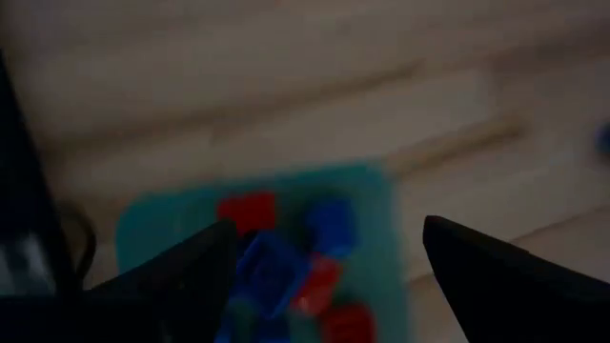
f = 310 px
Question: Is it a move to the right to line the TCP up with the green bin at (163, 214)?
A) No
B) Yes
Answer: A

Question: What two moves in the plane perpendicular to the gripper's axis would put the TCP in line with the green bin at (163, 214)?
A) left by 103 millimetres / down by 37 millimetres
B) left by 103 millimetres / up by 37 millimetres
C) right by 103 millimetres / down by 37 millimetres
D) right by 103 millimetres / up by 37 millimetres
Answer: A

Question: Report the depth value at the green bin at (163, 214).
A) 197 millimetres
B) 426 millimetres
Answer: A

